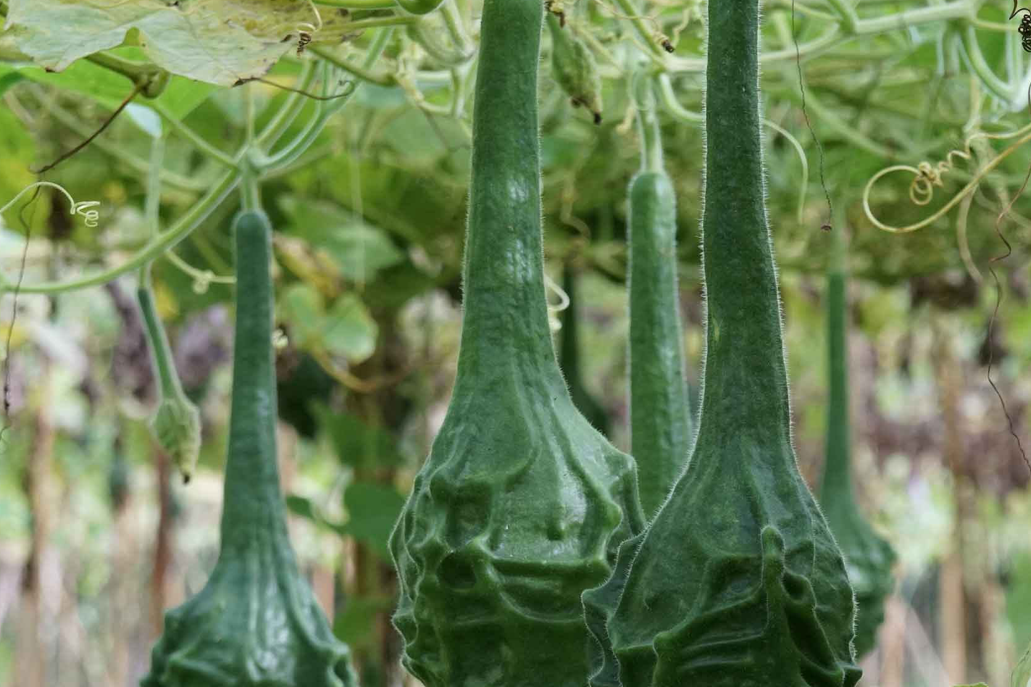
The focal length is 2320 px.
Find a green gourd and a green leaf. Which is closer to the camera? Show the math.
Green gourd: at (737, 531), depth ≈ 75.2 cm
Green leaf: at (164, 31), depth ≈ 99.2 cm
Depths: 75.2 < 99.2
Answer: green gourd
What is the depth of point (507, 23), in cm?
85.1
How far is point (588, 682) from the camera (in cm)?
81.0
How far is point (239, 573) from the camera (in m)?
1.037
